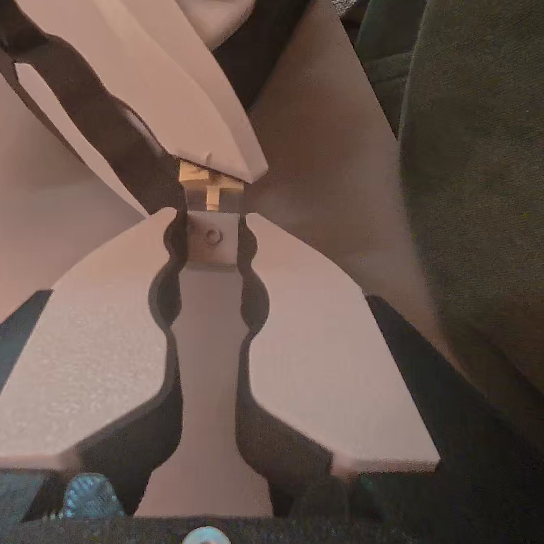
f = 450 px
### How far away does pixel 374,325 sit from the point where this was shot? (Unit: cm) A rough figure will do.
9 cm

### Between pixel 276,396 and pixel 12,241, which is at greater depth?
pixel 12,241

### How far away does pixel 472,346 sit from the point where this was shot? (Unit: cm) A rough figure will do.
20 cm

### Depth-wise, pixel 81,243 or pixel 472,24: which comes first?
pixel 472,24

